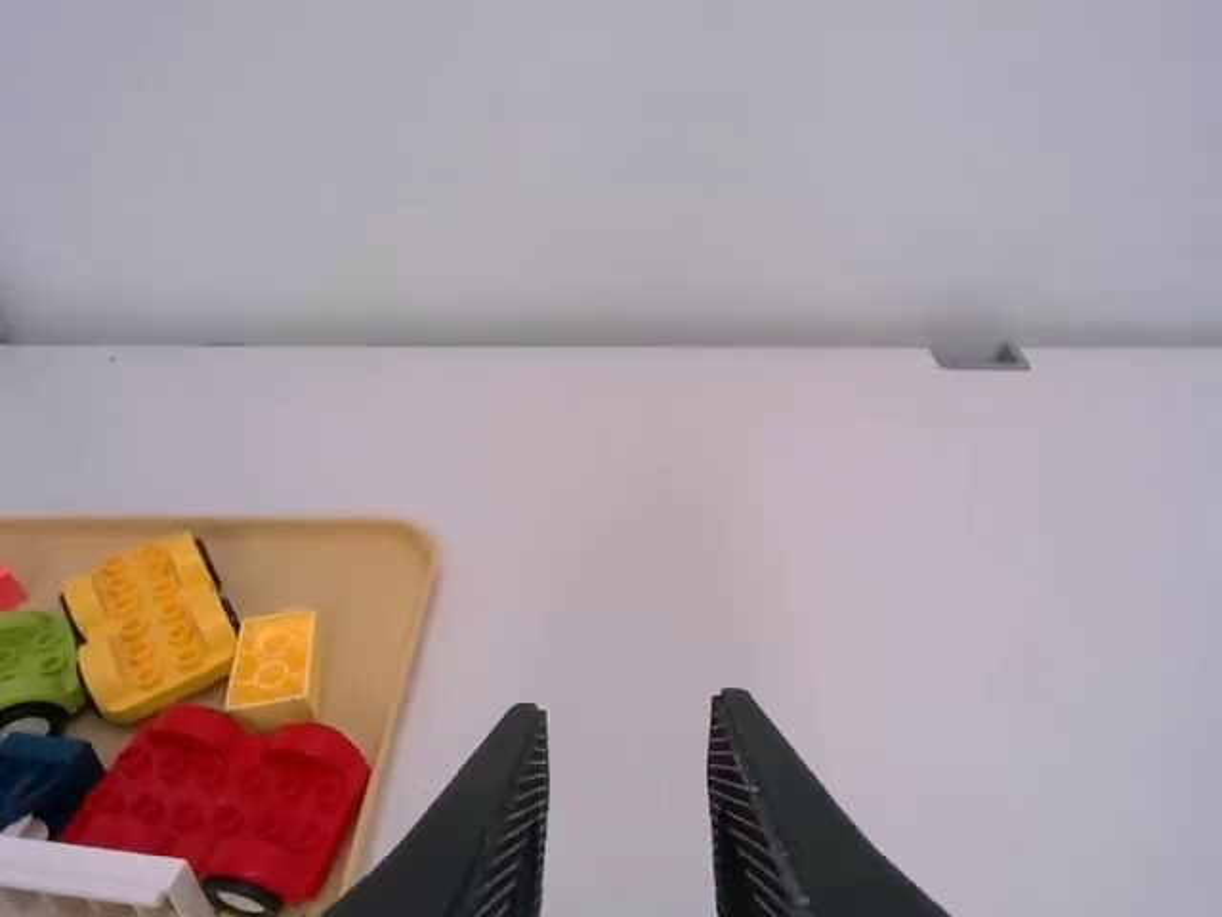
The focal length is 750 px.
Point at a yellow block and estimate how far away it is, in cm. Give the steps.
Pixel: (275, 661)
Edge pixels: (231, 669), (317, 669)
Size in pixels = 317 - 231 = 86 px
Real size ≈ 3.5 cm
Depth = focal length · real size / size in pixels = 750 · 3.5 / 86 = 30.5 cm
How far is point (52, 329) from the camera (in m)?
0.590
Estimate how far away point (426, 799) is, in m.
0.294
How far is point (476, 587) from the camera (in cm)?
37.9
